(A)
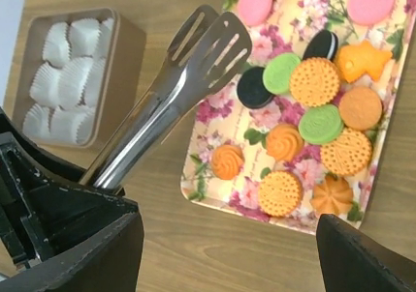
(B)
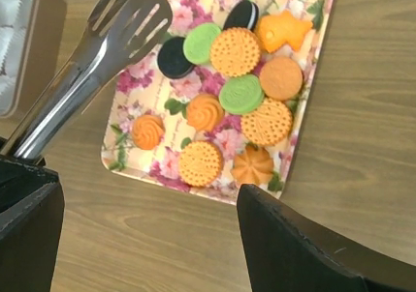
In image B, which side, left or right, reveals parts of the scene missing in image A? right
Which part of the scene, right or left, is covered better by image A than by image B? left
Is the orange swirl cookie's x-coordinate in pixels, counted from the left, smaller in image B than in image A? yes
